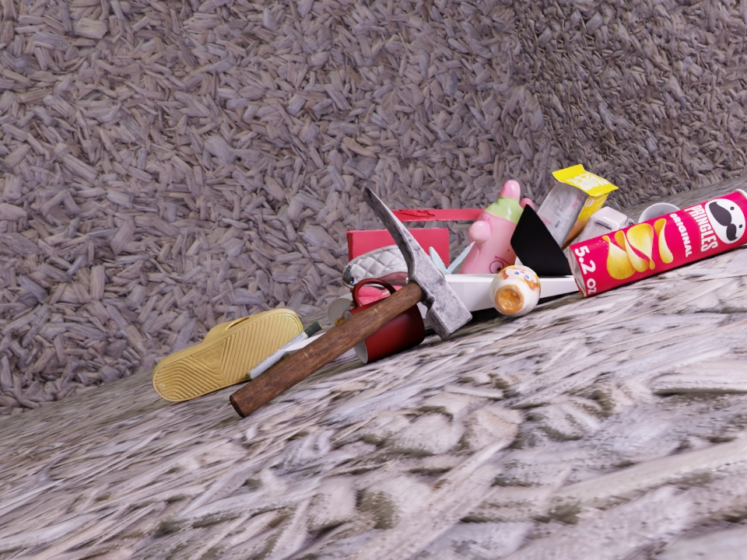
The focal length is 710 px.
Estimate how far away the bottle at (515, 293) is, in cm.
89.2
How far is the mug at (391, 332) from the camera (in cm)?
93.1
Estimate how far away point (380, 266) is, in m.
1.500
